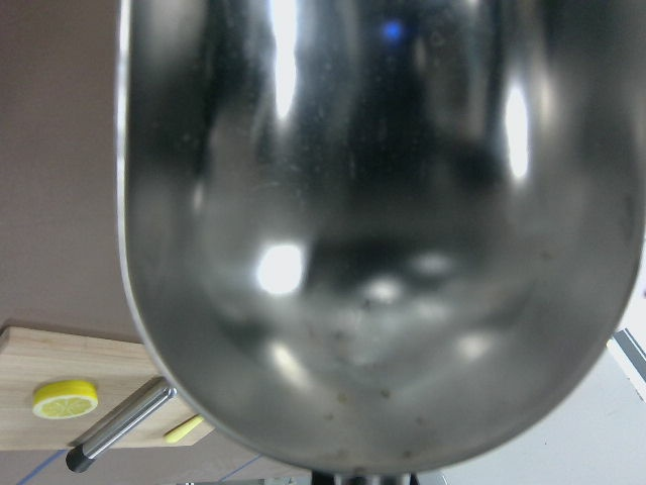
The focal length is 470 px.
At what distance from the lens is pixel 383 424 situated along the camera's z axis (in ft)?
0.35

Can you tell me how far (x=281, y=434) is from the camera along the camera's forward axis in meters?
0.10

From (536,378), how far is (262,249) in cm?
7.3

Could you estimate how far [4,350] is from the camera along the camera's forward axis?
404mm

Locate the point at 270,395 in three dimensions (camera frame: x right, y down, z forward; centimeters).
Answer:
(-1.3, 3.6, 10.8)

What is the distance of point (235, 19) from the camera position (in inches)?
3.99

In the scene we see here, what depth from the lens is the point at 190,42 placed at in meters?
0.10

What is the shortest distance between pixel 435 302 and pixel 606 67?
69 mm

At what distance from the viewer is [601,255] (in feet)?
0.38

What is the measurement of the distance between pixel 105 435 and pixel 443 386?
1.843ft

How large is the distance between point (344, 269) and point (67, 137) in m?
0.24

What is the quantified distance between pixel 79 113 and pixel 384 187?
0.766ft

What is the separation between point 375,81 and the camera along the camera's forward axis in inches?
4.31

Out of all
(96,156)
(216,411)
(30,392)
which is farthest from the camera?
(30,392)

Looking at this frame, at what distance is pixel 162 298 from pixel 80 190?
25.2cm

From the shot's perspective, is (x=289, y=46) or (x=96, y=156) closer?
(x=289, y=46)

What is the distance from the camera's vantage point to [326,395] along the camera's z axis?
0.360 ft

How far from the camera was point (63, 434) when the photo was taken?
0.56 m

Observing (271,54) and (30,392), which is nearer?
(271,54)

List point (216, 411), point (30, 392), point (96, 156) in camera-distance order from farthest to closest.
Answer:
1. point (30, 392)
2. point (96, 156)
3. point (216, 411)

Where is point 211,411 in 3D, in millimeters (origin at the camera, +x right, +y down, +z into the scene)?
(-25, 38, 103)

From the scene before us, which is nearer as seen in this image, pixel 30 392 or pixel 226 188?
pixel 226 188

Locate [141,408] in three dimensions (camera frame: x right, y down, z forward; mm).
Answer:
(-206, 189, 526)
